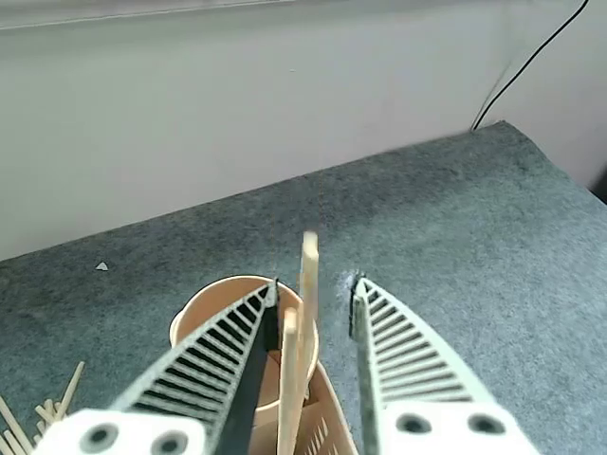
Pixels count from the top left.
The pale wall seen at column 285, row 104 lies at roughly 47.4 cm from the camera.
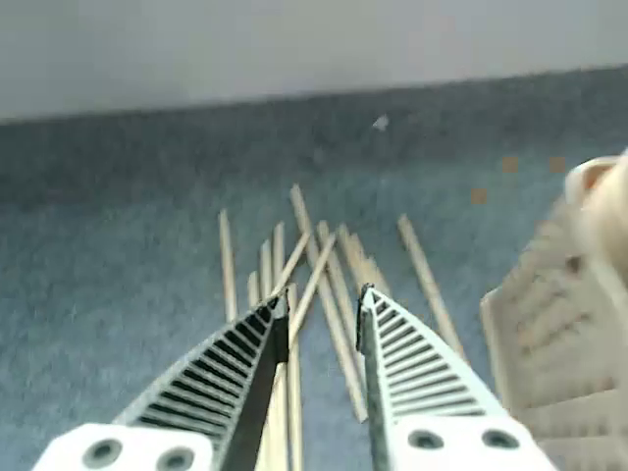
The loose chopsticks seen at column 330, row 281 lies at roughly 31.6 cm from the camera.
